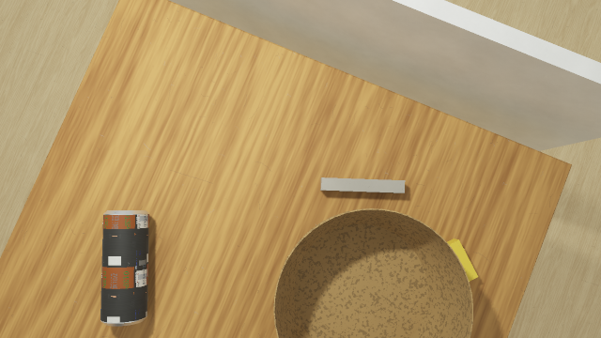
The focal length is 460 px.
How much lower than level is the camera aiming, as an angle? 86°
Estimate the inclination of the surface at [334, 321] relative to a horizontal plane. 0°
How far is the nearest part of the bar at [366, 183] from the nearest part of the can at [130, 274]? 21.6 cm
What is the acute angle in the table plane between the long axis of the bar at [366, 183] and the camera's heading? 90°
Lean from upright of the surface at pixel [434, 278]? 22°
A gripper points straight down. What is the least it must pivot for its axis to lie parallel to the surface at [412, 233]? 17°
